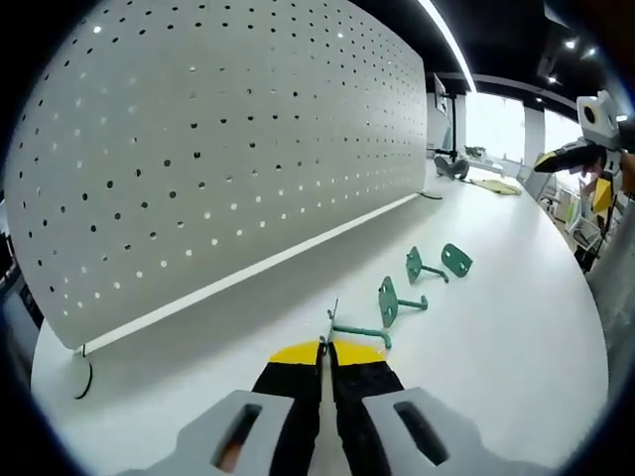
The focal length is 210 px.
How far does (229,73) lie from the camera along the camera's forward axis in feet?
0.395

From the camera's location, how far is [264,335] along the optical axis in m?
0.140

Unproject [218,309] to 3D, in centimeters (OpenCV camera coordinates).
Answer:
(-9.1, 5.8, 16.1)

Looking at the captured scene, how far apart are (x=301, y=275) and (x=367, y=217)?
17.7cm

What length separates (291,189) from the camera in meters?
0.211

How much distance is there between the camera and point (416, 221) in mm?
319

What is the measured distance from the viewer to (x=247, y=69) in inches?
5.06

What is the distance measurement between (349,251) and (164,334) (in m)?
0.214

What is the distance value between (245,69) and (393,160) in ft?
0.940

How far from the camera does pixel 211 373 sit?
106 millimetres

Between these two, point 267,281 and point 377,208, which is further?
point 377,208

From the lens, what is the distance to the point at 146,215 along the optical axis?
11.7 cm

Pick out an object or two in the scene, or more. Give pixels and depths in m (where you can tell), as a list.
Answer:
- white pegboard plate (228, 149): 0.151 m
- green metal hook (359, 332): 0.139 m
- white table (496, 327)

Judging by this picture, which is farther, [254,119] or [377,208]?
[377,208]

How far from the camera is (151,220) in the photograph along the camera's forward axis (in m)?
0.122

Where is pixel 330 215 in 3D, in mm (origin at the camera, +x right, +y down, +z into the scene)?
(10, -35, 268)

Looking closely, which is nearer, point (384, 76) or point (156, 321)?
point (156, 321)

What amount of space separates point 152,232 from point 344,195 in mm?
229
